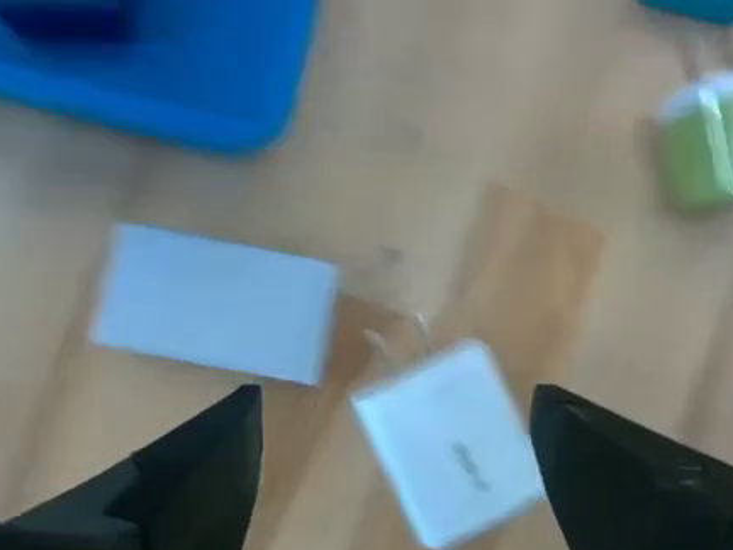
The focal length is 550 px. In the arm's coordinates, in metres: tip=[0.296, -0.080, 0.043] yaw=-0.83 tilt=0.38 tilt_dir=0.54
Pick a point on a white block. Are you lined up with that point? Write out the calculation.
White block: at (450, 445)
Spot straight below the gripper: (379, 386)
Offset right in the image ≈ 0.018 m
Offset up in the image ≈ -0.015 m
Image right, in the arm's axes = (cos(yaw), sin(yaw)) = (cos(-0.83), sin(-0.83)) = (0.675, -0.738)
Image up, in the arm's axes = (-sin(yaw), cos(yaw)) = (0.738, 0.675)
Move = offset right × image right + offset up × image up = 0.018 × (0.675, -0.738) + (-0.015) × (0.738, 0.675) = (0.001, -0.023) m
Goal = tip + move = (0.296, -0.080) + (0.001, -0.023) = (0.297, -0.103) m
Length of the move = √(0.001² + (-0.023)²) = 0.023 m
Lined up (within 0.02 m)? 0.023 ≥ 0.02, so no
